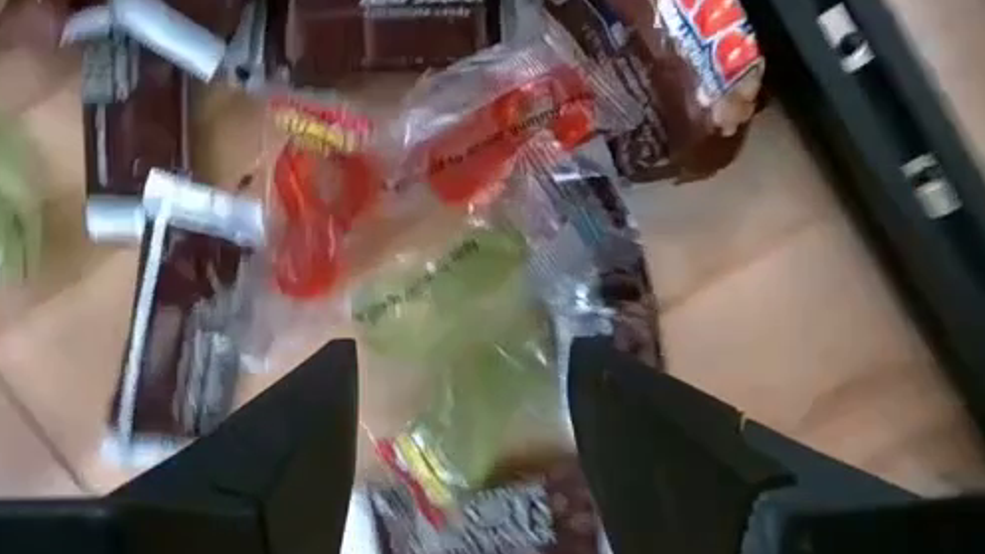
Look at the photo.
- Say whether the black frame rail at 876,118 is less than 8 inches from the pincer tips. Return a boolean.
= True
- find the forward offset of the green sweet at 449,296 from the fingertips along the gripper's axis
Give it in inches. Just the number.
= 2
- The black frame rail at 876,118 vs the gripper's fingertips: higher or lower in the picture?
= Higher
